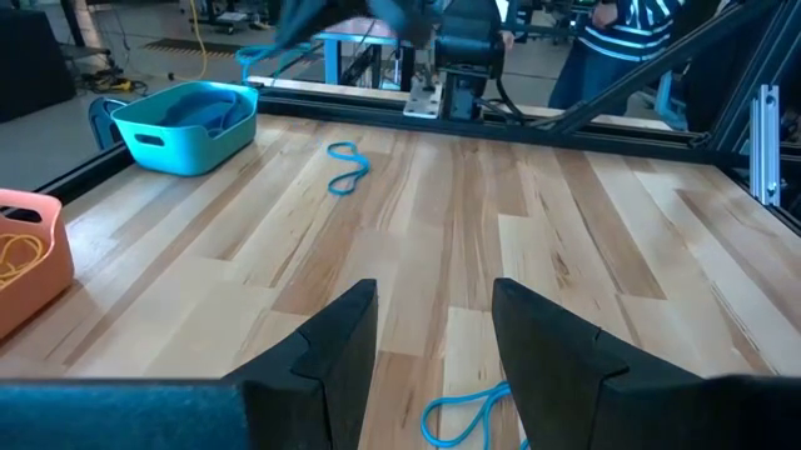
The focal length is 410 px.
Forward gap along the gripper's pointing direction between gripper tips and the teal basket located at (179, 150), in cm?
~31.4 cm
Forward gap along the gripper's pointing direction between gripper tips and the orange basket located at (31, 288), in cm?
~13.1 cm
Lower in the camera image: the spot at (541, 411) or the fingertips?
The spot at (541, 411)
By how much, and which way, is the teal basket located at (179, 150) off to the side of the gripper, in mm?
Left: 238 mm
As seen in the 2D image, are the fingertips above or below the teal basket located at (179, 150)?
Below
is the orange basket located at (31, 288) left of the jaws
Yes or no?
Yes
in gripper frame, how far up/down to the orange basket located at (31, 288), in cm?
Down: 6.8 cm
